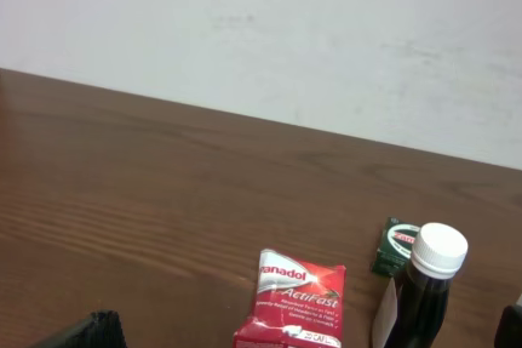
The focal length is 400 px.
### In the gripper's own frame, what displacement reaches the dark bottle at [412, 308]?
0.068m to the right, then 0.099m down, then 0.113m forward

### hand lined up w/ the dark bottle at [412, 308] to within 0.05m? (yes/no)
no

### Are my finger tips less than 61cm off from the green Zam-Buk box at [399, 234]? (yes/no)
yes

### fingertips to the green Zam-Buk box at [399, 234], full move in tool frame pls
0.092m to the right, then 0.131m down, then 0.246m forward

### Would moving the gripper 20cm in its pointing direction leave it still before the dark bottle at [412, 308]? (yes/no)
no

